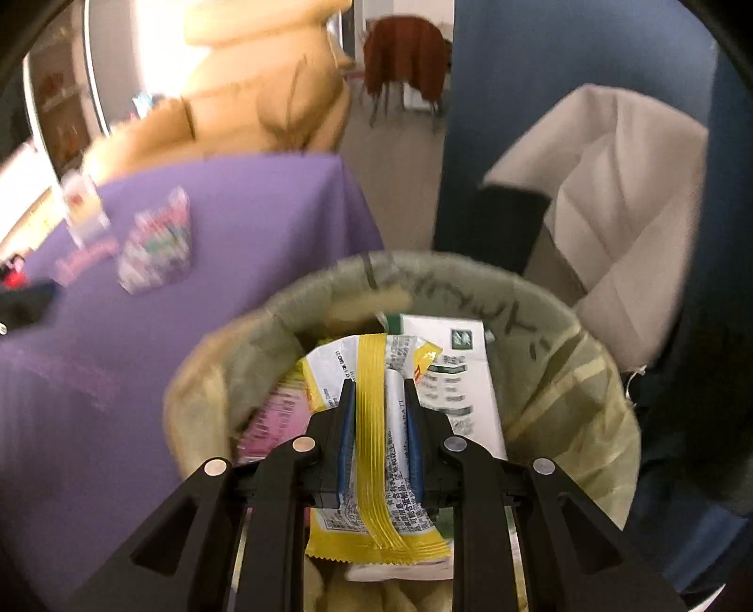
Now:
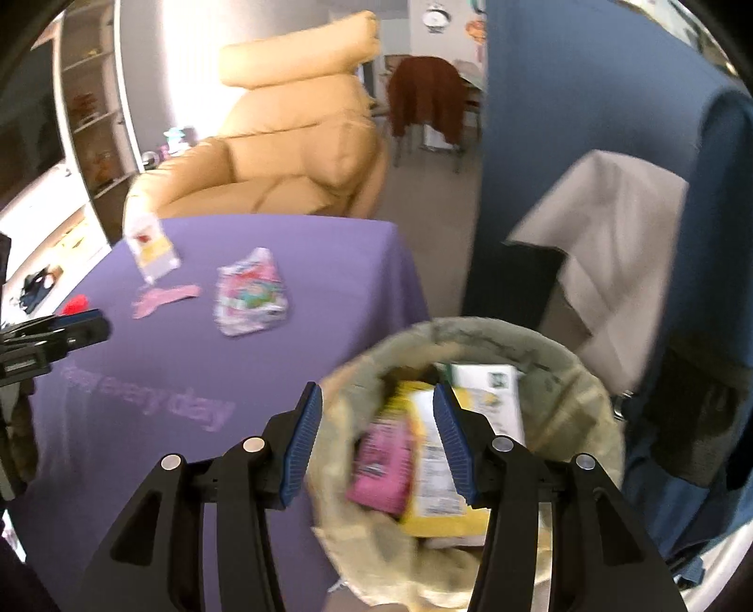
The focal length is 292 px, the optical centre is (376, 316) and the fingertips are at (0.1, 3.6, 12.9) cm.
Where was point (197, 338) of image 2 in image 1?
[103, 300]
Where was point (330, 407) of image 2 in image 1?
[205, 375]
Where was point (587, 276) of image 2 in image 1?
[581, 218]
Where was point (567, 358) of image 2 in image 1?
[561, 314]
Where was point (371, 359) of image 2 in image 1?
[276, 309]
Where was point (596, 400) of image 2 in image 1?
[601, 377]
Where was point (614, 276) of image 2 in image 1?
[617, 216]
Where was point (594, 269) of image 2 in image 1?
[591, 210]
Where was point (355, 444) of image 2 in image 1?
[239, 425]
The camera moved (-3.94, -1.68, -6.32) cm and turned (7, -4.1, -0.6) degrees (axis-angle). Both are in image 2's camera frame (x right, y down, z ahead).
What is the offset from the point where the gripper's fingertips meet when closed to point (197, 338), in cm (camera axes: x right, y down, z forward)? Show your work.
In image 1: (103, 300)
Lens distortion: too large to triangulate
Depth by eye ≈ 23.7 cm
Right of the camera ≈ -16.9 cm
Down from the camera ≈ 2.0 cm
Offset = (right, down, depth) - fingertips = (-16.9, 2.0, 23.7) - (0.1, 3.6, 12.9) = (-17.0, -1.6, 10.8) cm
Between the fingers? no
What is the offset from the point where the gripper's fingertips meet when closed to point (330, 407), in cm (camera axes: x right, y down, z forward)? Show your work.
In image 1: (205, 375)
Lens distortion: too large to triangulate
Depth by eye ≈ 17.9 cm
Right of the camera ≈ -3.0 cm
Down from the camera ≈ 5.8 cm
Offset = (right, down, depth) - fingertips = (-3.0, 5.8, 17.9) - (0.1, 3.6, 12.9) = (-3.1, 2.2, 5.0) cm
Between the fingers? no
